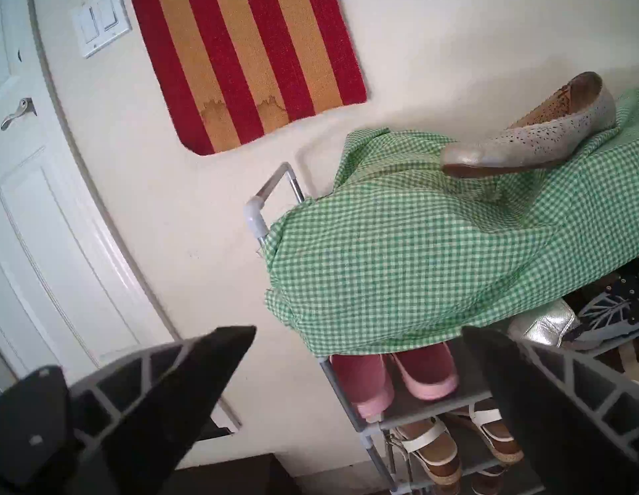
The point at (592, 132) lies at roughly 0.27 m from the camera.
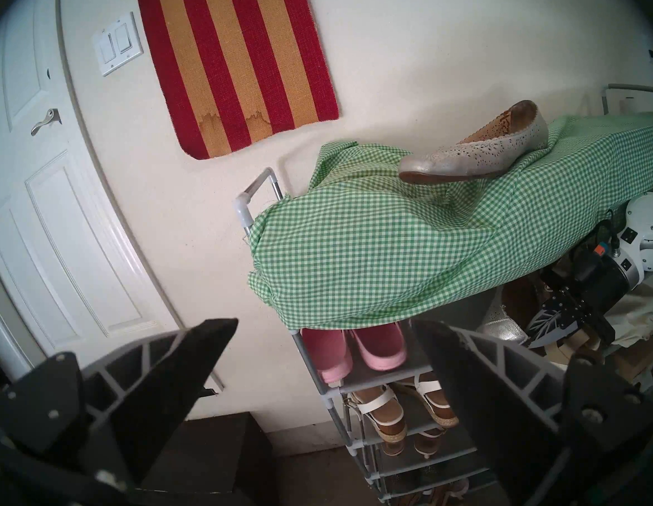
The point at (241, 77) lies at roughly 0.52 m from the camera.
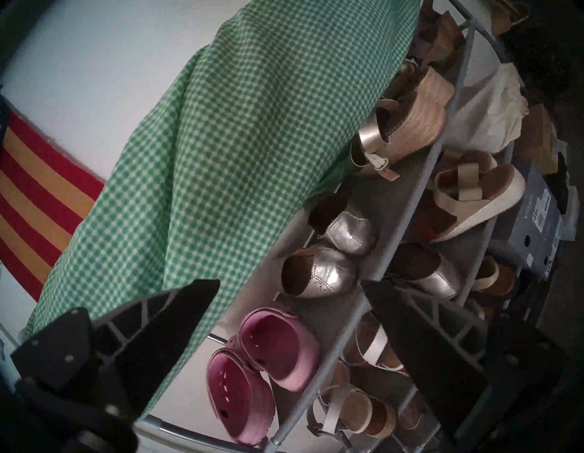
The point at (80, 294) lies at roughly 0.14 m from the camera.
